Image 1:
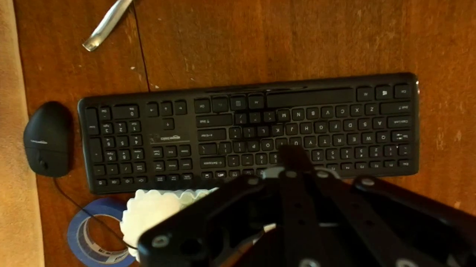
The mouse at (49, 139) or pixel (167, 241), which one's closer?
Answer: pixel (167, 241)
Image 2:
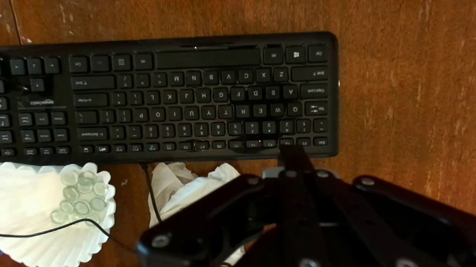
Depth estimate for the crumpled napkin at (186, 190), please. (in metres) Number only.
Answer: 0.321
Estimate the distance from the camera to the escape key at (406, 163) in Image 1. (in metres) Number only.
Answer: 0.361
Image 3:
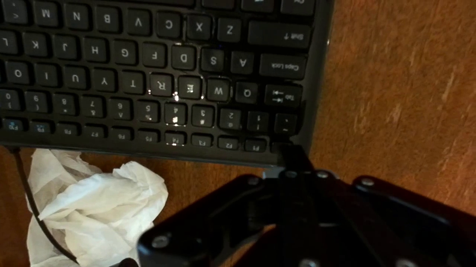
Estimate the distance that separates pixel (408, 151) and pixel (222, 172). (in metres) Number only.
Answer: 0.151
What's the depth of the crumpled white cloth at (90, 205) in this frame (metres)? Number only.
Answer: 0.219
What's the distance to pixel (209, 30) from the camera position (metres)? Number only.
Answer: 0.167
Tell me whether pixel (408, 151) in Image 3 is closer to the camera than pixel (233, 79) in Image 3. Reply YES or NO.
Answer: NO
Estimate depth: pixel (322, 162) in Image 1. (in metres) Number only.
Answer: 0.366
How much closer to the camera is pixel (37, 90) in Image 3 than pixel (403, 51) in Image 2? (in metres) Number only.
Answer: 0.117
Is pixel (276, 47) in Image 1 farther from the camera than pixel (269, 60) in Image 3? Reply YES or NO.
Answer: YES
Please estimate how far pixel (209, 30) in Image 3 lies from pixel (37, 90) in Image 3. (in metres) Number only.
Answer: 0.124
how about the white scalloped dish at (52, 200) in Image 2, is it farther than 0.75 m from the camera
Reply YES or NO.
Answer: NO
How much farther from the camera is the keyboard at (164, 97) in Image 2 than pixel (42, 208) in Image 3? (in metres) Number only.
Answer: 0.066
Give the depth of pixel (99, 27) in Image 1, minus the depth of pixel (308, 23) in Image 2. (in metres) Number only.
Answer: 0.055
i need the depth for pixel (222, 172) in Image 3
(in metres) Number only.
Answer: 0.230
